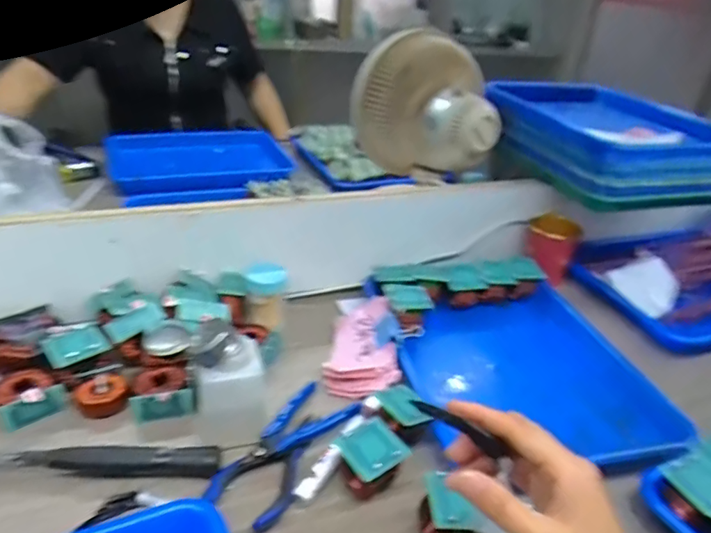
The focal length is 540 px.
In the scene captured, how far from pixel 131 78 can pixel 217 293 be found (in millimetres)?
878

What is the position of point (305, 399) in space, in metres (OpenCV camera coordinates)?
(-0.050, 0.132, 0.540)

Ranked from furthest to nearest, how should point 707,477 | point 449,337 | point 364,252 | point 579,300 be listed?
point 364,252, point 579,300, point 449,337, point 707,477

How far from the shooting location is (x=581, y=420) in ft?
1.81

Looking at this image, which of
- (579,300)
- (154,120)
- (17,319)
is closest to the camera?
(17,319)

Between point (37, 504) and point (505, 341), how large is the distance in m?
0.51

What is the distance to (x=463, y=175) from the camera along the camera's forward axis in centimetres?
100.5

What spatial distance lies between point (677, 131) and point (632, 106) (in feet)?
0.51

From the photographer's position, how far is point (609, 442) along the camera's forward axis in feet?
1.70

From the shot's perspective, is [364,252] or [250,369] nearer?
[250,369]

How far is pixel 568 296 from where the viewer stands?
796mm

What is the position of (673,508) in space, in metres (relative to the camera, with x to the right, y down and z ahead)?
(0.249, 0.190, 0.424)

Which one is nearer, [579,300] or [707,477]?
[707,477]

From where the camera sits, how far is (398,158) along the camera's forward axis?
2.743ft

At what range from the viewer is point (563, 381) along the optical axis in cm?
58.9

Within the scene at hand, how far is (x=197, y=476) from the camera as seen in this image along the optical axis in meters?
0.44

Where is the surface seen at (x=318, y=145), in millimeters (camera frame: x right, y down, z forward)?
(-81, -263, 1170)

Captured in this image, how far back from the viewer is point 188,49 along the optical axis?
1209mm

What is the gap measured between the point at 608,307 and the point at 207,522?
0.61m

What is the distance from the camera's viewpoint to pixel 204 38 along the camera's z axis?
1216 mm

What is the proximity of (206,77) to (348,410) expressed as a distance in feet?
3.25

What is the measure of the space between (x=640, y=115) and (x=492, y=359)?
0.54 m

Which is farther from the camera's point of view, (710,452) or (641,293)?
(641,293)
